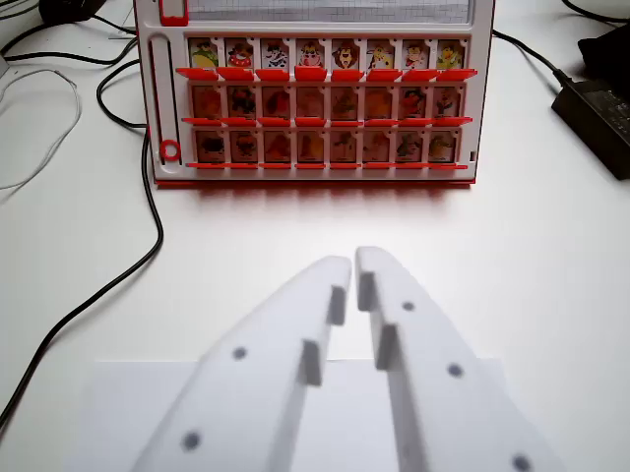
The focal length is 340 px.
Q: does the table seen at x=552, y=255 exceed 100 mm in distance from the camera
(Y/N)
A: Y.
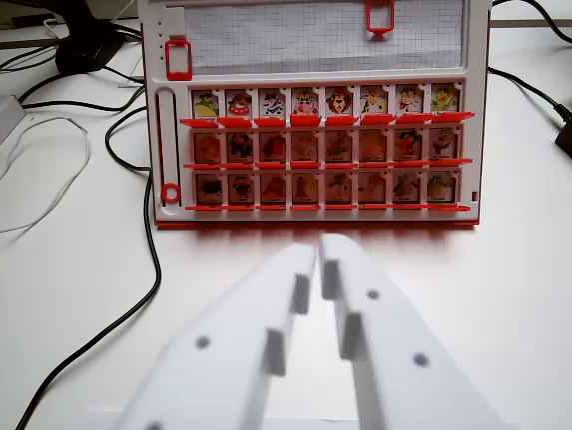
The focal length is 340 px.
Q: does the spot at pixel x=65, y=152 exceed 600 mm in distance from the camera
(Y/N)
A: N.
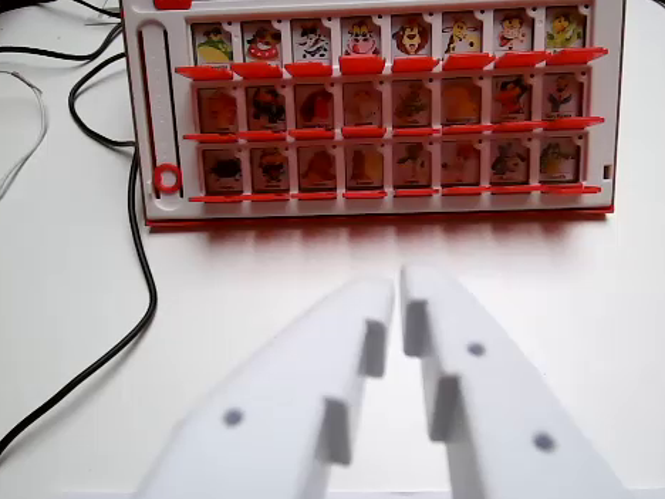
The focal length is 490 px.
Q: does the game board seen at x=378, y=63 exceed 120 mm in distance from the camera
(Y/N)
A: Y.
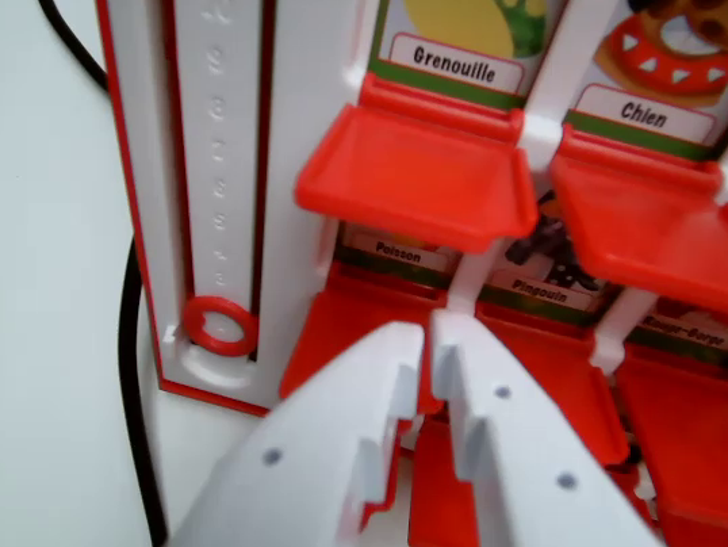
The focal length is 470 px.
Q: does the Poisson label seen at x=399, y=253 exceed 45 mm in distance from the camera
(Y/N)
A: Y.
